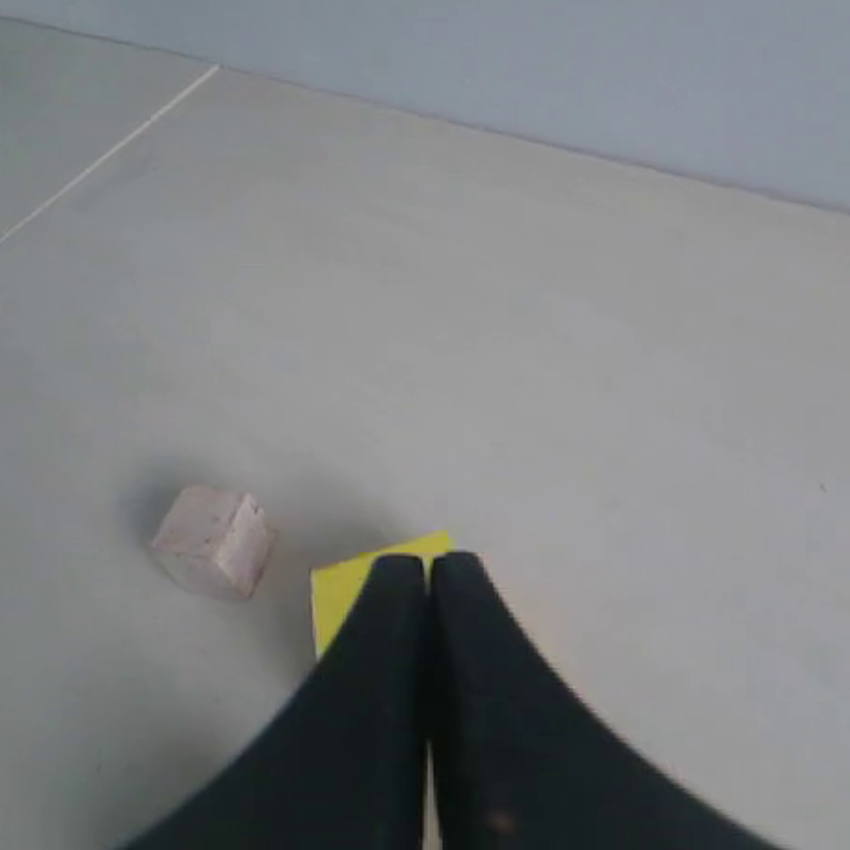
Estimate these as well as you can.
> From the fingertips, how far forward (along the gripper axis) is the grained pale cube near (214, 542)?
I'd say 285 millimeters.
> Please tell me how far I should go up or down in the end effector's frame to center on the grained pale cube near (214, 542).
It's 159 millimeters down in the gripper's frame.
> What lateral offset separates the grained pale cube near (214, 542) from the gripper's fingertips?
Best guess: 95 millimeters to the left.
